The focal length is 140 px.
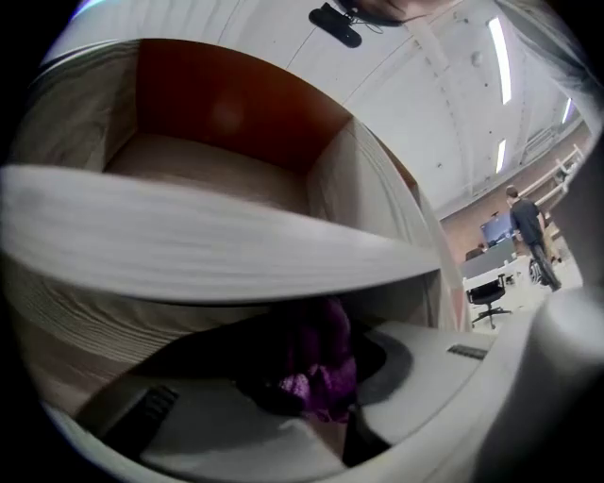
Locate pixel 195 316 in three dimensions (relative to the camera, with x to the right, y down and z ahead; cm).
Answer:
(-8.4, 5.8, 8.5)

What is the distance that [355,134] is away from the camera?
150 mm

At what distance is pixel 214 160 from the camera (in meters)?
0.163

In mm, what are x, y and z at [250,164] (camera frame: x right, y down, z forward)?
(-86, -117, 196)

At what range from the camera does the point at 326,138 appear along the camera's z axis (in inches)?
7.32

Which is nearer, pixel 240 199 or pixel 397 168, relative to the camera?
pixel 240 199

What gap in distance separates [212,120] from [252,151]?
74 mm

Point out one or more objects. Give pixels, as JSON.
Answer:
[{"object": "person", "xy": [528, 223]}, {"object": "purple cloth", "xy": [326, 363]}, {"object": "office chair", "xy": [486, 298]}]

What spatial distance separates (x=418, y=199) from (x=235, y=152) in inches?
15.62

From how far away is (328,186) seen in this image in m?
0.186

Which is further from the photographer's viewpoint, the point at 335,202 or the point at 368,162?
the point at 335,202

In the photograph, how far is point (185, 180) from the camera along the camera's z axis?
0.431 ft

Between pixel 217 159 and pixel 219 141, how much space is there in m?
0.033

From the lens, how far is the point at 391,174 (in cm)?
11.1

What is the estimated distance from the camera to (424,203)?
276mm

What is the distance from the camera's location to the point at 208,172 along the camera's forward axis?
0.500 feet

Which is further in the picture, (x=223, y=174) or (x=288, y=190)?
(x=288, y=190)

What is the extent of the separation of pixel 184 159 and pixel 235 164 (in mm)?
71
